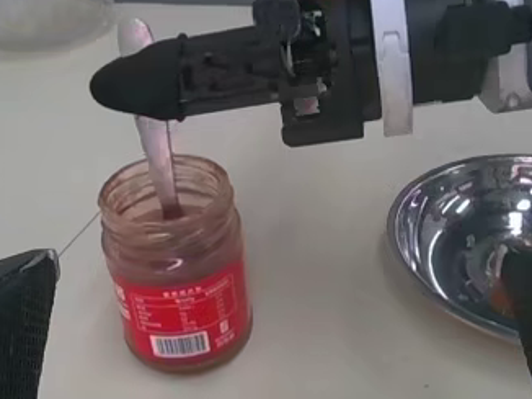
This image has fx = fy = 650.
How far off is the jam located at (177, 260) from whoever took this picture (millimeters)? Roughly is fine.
237 mm.

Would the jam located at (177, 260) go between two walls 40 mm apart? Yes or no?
No.

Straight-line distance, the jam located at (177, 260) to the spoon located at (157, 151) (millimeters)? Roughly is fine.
40 mm.

